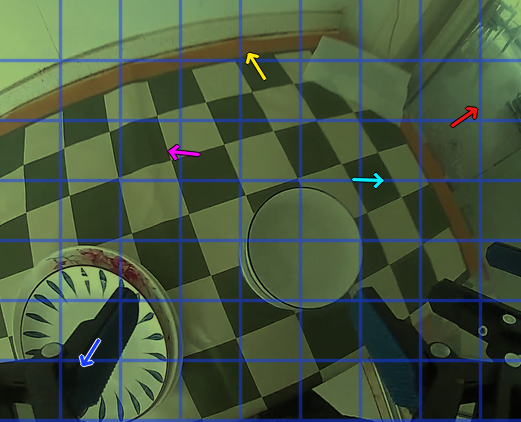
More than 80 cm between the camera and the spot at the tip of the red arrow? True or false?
false
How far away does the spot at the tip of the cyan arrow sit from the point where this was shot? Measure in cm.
40.5 cm
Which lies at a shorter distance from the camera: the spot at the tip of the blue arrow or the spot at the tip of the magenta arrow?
the spot at the tip of the blue arrow
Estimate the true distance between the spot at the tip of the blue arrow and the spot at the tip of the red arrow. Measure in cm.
64.4 cm
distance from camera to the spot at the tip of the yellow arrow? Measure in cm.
44.2 cm
